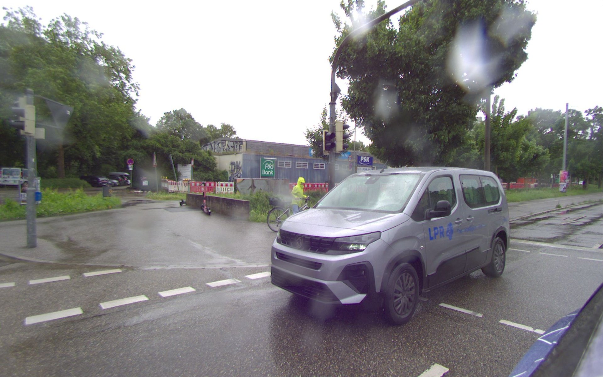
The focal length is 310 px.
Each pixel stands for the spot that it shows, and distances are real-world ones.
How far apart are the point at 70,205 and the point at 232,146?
28114 mm

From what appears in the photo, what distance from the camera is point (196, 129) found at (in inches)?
2525

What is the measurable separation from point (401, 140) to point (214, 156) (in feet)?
88.4

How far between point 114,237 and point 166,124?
187 feet

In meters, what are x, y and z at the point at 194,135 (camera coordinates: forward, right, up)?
(61.86, -20.41, 9.50)

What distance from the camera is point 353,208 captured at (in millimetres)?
4026

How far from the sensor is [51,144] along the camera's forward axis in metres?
36.5

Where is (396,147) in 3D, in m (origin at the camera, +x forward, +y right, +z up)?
(16.10, 5.10, 1.85)

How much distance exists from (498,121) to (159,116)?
59700 millimetres

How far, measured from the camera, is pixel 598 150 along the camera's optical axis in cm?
4671

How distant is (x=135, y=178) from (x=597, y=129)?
2676 inches

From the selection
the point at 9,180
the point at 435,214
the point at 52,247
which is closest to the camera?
the point at 435,214

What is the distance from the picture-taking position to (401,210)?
373 cm

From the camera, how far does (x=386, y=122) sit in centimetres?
1436

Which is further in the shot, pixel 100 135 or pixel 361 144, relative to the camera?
pixel 361 144

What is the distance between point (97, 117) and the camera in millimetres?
31614

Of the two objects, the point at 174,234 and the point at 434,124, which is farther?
the point at 434,124

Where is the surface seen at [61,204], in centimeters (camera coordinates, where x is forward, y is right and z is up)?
(1223, -925, -74)

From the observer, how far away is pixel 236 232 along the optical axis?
8966 mm

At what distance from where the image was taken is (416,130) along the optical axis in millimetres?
14346

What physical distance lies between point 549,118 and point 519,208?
5698 cm

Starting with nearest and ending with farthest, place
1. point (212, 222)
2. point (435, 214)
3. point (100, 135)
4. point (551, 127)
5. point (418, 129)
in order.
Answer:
point (435, 214) → point (212, 222) → point (418, 129) → point (100, 135) → point (551, 127)

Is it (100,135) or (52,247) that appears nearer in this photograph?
(52,247)
